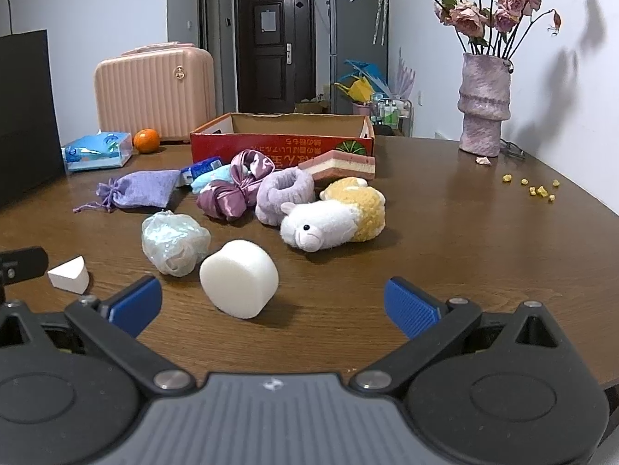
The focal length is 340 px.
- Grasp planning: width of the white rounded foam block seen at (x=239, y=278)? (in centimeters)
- approx. 5.8 cm
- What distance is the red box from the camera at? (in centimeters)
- approx. 56.9 cm
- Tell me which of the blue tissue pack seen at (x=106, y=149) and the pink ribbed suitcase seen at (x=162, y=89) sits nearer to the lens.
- the blue tissue pack
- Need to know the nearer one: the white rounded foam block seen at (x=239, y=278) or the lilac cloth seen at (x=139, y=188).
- the white rounded foam block
